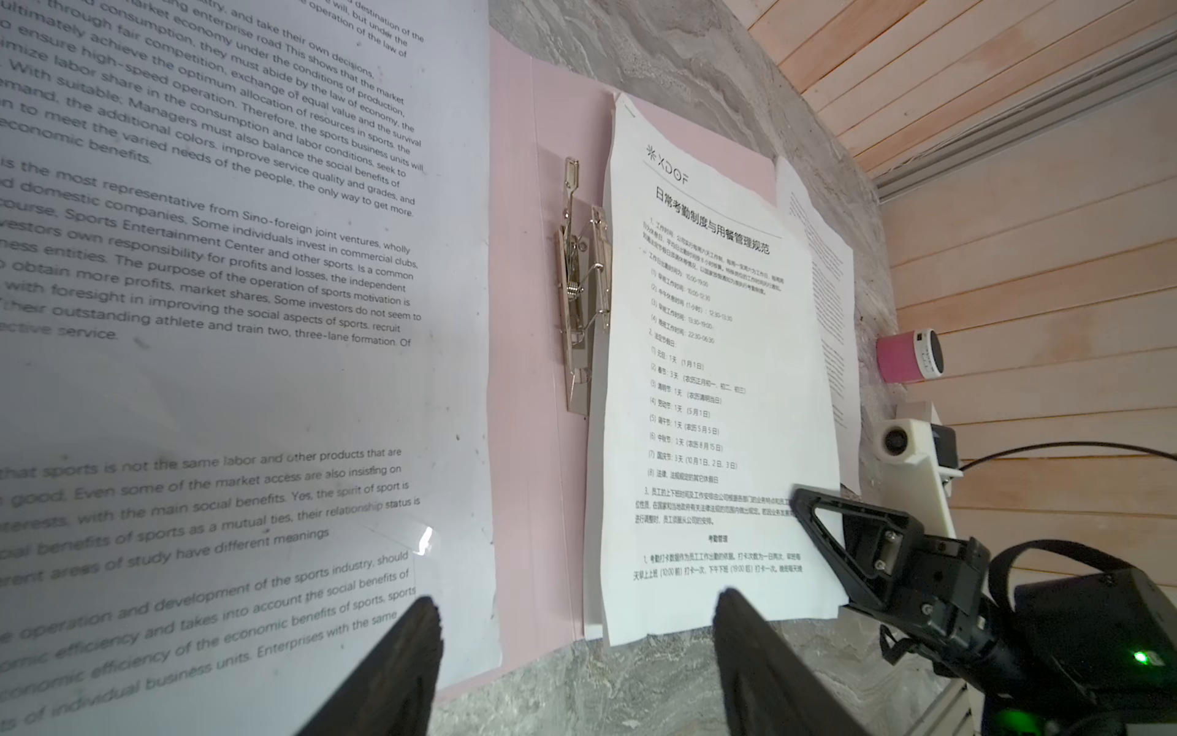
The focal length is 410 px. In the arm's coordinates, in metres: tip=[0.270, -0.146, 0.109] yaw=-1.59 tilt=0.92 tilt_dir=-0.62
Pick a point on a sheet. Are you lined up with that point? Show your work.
Sheet: at (247, 170)
Spot straight below the gripper: (429, 562)
Error right in the image ≈ -0.080 m
Error up in the image ≈ 0.133 m
Image right, in the arm's axes = (cos(yaw), sin(yaw)) = (cos(-1.59), sin(-1.59)) = (-0.019, -1.000)
Image up, in the arm's axes = (-sin(yaw), cos(yaw)) = (1.000, -0.019)
Move = error right · image right + error up · image up = -0.080 · (-0.019, -1.000) + 0.133 · (1.000, -0.019) = (0.135, 0.077) m
New position = tip + move = (0.270, -0.146) + (0.135, 0.077) = (0.405, -0.069) m
Length of the move = √(0.135² + 0.077²) = 0.155 m
Lined up (within 0.02 m)? 0.155 ≥ 0.02, so no
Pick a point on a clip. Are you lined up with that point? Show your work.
Clip: at (582, 254)
Spot straight below the gripper: (429, 562)
Error right in the image ≈ 0.068 m
Error up in the image ≈ 0.147 m
Image right, in the arm's axes = (cos(yaw), sin(yaw)) = (cos(-1.59), sin(-1.59)) = (-0.019, -1.000)
Image up, in the arm's axes = (-sin(yaw), cos(yaw)) = (1.000, -0.019)
Move = error right · image right + error up · image up = 0.068 · (-0.019, -1.000) + 0.147 · (1.000, -0.019) = (0.146, -0.071) m
New position = tip + move = (0.270, -0.146) + (0.146, -0.071) = (0.416, -0.217) m
Length of the move = √(0.146² + (-0.071)²) = 0.162 m
Lined up (within 0.02 m)? 0.162 ≥ 0.02, so no
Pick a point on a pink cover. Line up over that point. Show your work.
Pink cover: at (549, 105)
Spot straight below the gripper: (429, 562)
Error right in the image ≈ 0.048 m
Error up in the image ≈ 0.238 m
Image right, in the arm's axes = (cos(yaw), sin(yaw)) = (cos(-1.59), sin(-1.59)) = (-0.019, -1.000)
Image up, in the arm's axes = (-sin(yaw), cos(yaw)) = (1.000, -0.019)
Move = error right · image right + error up · image up = 0.048 · (-0.019, -1.000) + 0.238 · (1.000, -0.019) = (0.237, -0.053) m
New position = tip + move = (0.270, -0.146) + (0.237, -0.053) = (0.507, -0.199) m
Length of the move = √(0.237² + (-0.053)²) = 0.243 m
Lined up already (within 0.02 m)? 0.243 ≥ 0.02, so no
